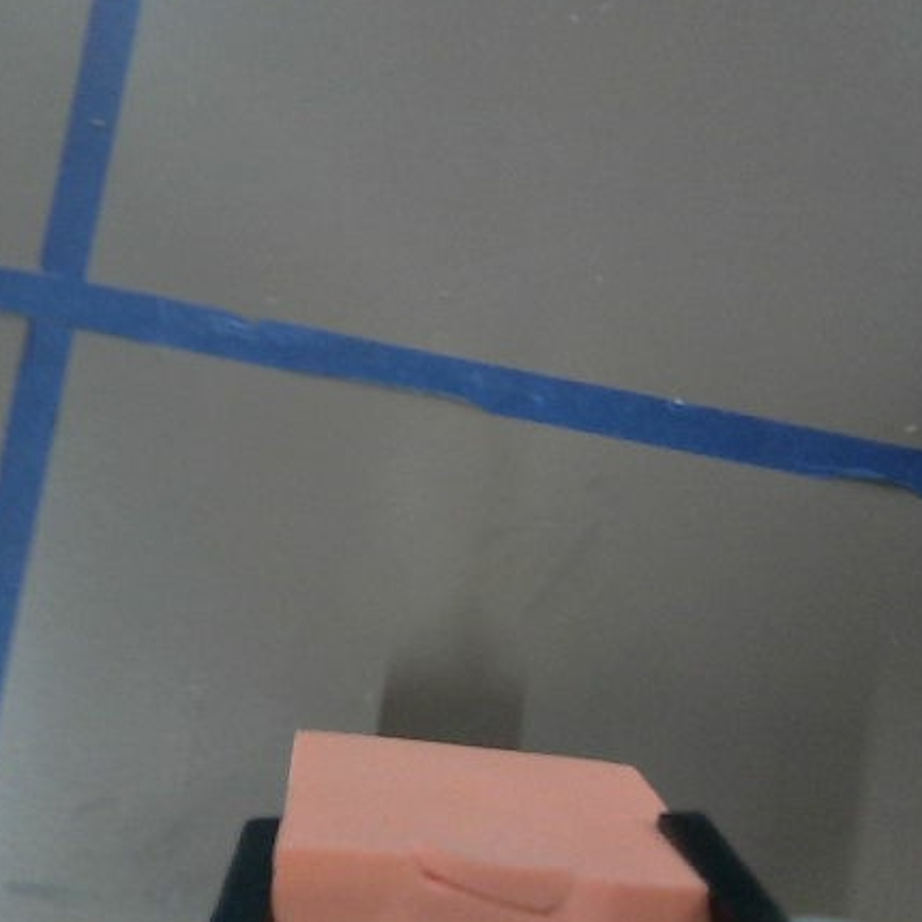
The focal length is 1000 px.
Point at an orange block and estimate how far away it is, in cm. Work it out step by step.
Pixel: (455, 882)
Endpoints: (275, 875), (695, 875)
Size in the image = 695 - 275 = 420 px
Physical size ≈ 5.7 cm
Distance = focal length · physical size / size in the image = 1000 · 5.7 / 420 = 13.6 cm
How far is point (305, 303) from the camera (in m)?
0.21
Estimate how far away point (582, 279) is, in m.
0.21
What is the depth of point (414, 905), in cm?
13.2
